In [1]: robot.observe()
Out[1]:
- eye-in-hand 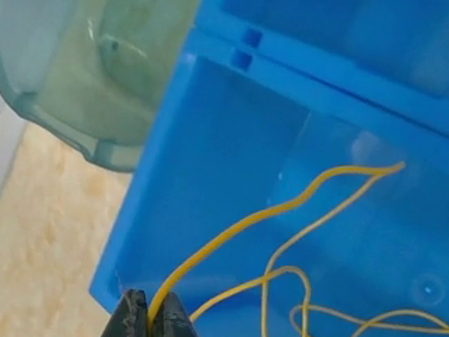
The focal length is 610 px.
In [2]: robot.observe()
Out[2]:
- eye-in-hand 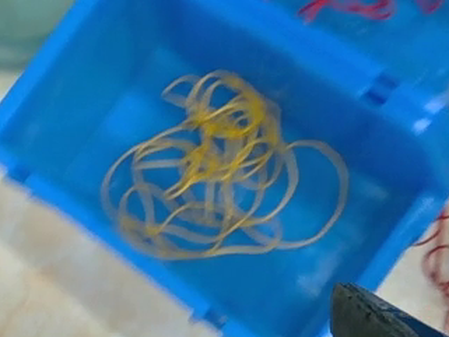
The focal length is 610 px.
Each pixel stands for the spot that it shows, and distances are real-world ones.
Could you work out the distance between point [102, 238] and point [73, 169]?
Close to 5.2in.
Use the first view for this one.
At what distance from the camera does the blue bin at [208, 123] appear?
Approximately 12.6in.
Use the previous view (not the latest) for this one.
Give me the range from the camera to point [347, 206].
Estimated at 14.1in.
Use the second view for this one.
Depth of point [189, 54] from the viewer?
17.2in, roughly.
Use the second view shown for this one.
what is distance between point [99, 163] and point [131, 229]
That's roughly 2.2in.
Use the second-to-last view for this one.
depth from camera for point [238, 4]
Somewhere near 11.5in.
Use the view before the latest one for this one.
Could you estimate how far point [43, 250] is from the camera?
Maybe 21.1in.
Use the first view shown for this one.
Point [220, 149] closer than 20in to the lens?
Yes
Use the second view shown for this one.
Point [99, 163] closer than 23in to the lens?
Yes
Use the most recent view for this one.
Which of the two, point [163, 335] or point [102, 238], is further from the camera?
Point [163, 335] is more distant.
